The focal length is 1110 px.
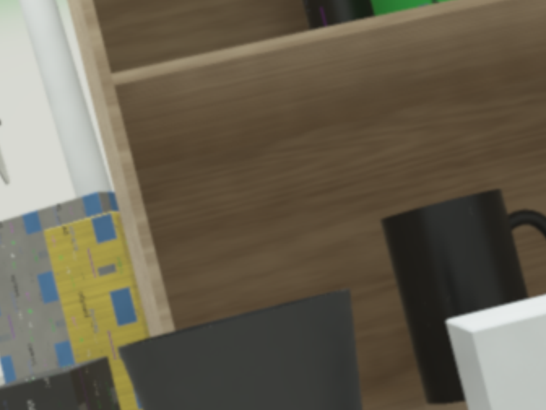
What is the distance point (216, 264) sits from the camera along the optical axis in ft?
2.574

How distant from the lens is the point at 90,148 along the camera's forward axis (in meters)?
1.240

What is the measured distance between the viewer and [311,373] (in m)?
0.363

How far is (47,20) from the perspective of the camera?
1.269 metres

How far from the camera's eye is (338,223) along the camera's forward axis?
0.799 metres

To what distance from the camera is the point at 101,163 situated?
1.244m

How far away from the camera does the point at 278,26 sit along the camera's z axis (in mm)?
809

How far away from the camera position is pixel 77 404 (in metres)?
0.688
